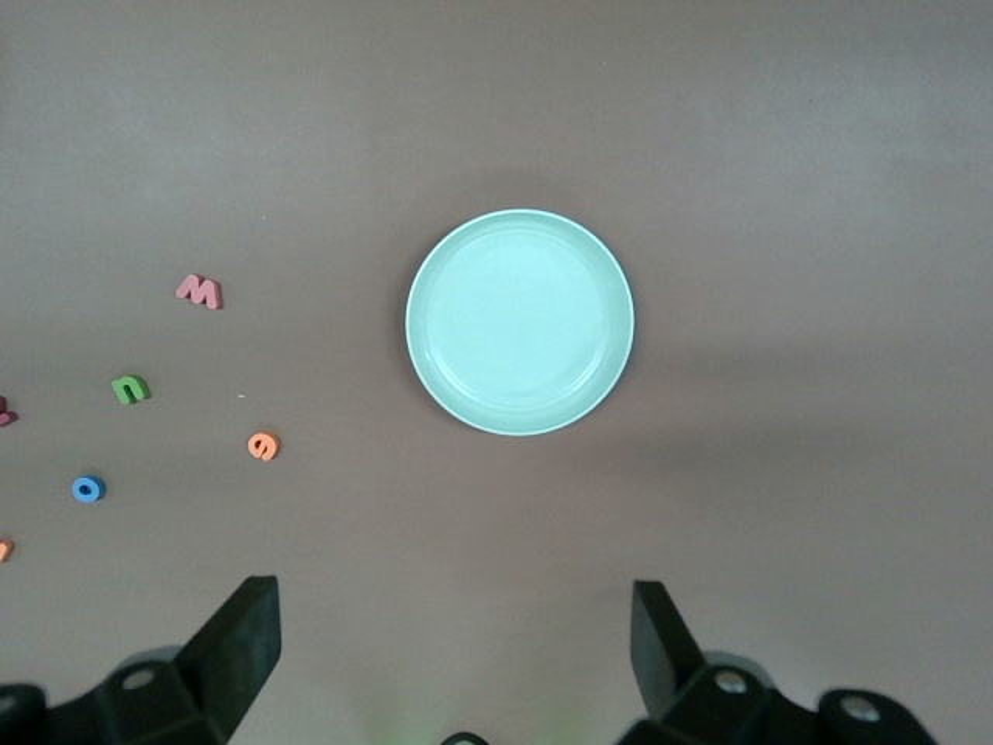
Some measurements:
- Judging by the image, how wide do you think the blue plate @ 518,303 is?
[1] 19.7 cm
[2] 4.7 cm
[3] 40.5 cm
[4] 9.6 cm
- 1
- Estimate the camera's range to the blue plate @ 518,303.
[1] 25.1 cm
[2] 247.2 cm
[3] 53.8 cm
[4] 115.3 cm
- 3
